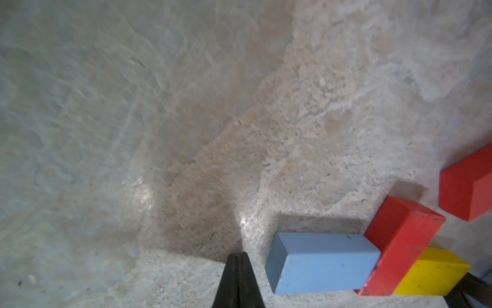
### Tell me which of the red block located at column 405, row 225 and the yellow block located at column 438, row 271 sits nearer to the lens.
red block

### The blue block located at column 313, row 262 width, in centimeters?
3.2

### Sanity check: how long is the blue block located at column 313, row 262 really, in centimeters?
6.4

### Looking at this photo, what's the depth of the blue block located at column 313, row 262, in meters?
0.091

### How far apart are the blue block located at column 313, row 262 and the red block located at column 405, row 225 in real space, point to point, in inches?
2.2

